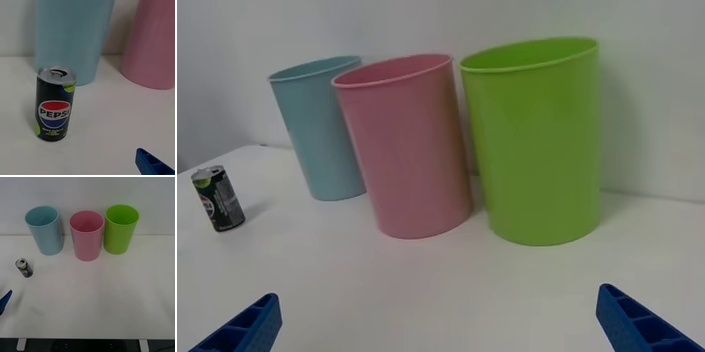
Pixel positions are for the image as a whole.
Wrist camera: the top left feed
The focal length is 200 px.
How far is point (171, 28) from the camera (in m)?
0.41
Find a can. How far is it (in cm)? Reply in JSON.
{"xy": [56, 103], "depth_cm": 25.8}
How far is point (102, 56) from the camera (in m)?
0.62
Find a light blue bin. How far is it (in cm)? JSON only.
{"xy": [75, 20], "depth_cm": 36.5}
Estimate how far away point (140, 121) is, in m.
0.37
